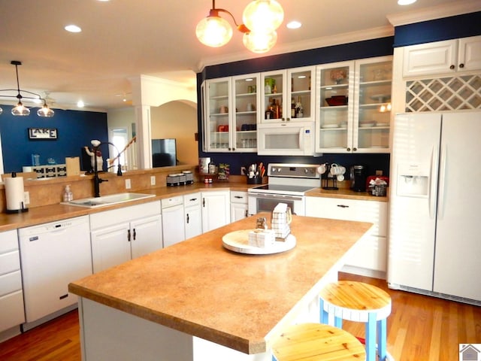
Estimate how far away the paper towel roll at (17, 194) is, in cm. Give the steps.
Endpoints: (14, 176), (17, 212)
True span ≈ 30.2 cm
Span in pixels = √((17 − 14)² + (212 − 176)²) = 36 px
Focal length ≈ 340 px
Distance from the camera = focal length × true span ÷ span in pixels = 340 × 30.2 ÷ 36 = 285.2 cm
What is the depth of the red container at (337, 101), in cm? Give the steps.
Endpoints: (325, 101), (348, 99)
True span ≈ 25.5 cm
Span in pixels = √((348 − 325)² + (101 − 99)²) = 23 px
Distance from the camera = focal length × true span ÷ span in pixels = 340 × 25.5 ÷ 23 = 377.0 cm
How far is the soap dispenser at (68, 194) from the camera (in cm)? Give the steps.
Endpoints: (68, 184), (68, 202)
True span ≈ 17.1 cm
Span in pixels = 202 − 184 = 18 px
Distance from the camera = focal length × true span ÷ span in pixels = 340 × 17.1 ÷ 18 = 323.0 cm
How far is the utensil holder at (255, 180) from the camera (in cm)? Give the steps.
Endpoints: (246, 181), (262, 180)
True span ≈ 20.0 cm
Span in pixels = √((262 − 246)² + (181 − 180)²) = 16 px
Distance from the camera = focal length × true span ÷ span in pixels = 340 × 20.0 ÷ 16 = 425.0 cm
